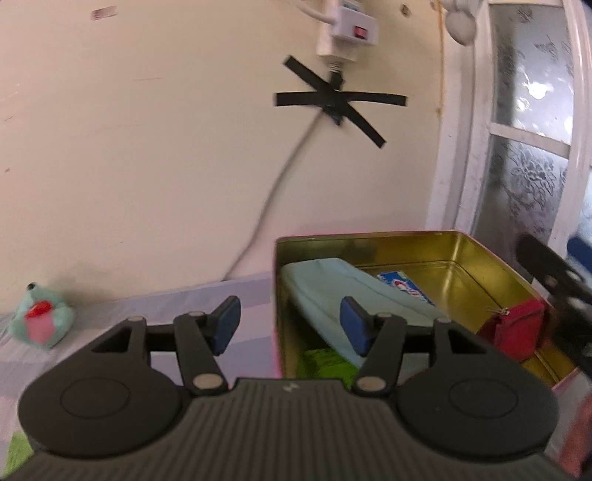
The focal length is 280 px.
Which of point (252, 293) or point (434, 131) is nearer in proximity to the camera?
point (252, 293)

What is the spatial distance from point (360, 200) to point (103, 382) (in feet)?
1.295

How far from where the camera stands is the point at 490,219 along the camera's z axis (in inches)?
15.54

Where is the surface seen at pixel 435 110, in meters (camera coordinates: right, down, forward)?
(0.251, -0.230, 0.388)

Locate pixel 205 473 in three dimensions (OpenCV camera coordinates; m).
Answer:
(-0.015, 0.040, 0.035)

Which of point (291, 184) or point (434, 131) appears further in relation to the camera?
point (434, 131)

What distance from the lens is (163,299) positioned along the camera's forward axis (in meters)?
0.320

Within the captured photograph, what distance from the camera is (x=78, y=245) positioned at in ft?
0.872

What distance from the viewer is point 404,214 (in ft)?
1.482

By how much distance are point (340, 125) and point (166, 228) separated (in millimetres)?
255

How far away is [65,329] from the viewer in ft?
0.728

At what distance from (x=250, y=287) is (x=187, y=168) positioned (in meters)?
0.165

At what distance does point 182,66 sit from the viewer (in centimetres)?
23.5

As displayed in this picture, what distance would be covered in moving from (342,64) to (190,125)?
204 millimetres

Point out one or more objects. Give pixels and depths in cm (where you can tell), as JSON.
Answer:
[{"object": "open tin", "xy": [481, 252], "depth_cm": 30.0}, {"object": "small purse", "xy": [518, 329]}, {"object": "zip pouch", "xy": [333, 285]}, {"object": "soft toy", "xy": [40, 322]}, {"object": "small carton", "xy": [407, 286]}, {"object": "power strip", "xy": [347, 33], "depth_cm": 22.9}]

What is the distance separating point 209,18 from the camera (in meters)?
0.218

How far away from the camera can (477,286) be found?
30.4 cm

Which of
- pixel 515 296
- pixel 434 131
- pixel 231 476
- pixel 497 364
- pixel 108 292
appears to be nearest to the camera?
pixel 231 476
